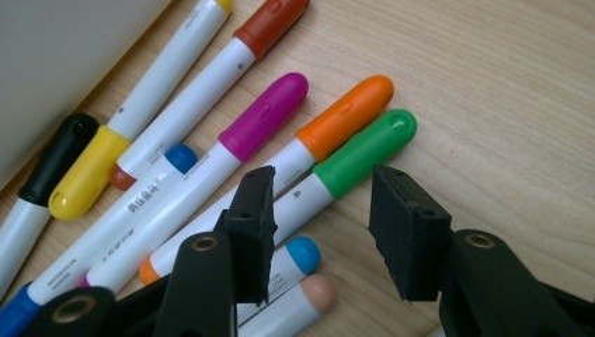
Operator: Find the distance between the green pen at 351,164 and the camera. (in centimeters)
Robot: around 12.3 centimeters
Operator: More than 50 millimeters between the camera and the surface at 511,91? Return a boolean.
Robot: true
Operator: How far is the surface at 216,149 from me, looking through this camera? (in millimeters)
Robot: around 133 millimeters
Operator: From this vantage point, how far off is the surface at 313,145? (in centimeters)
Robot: around 12.6 centimeters
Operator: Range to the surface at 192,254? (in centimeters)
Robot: around 6.5 centimeters
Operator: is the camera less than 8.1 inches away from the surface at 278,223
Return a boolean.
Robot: true
